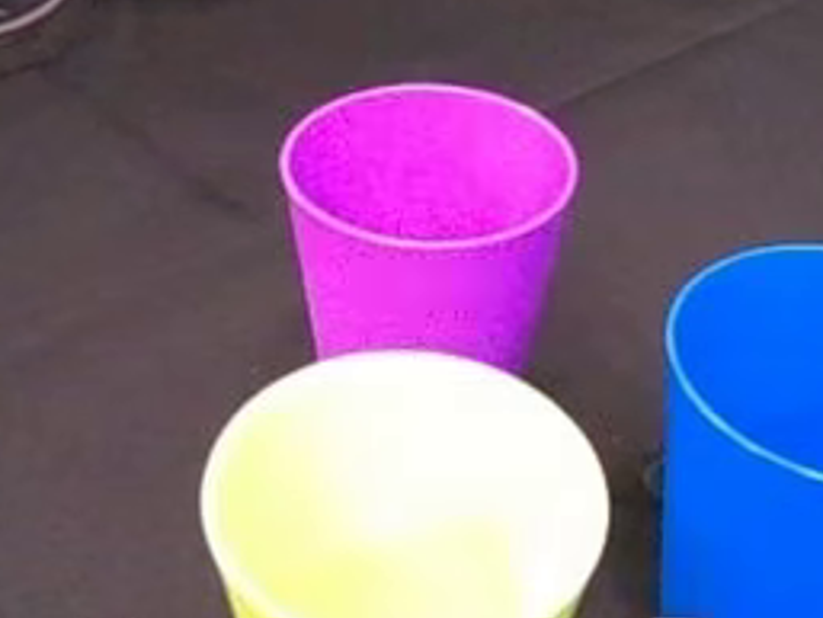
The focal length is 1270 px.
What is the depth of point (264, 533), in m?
0.215
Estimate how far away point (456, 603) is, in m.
0.241
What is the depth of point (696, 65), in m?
0.466
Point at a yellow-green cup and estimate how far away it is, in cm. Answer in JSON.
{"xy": [408, 507], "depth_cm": 23.4}
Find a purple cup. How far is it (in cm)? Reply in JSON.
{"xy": [430, 193], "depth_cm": 31.6}
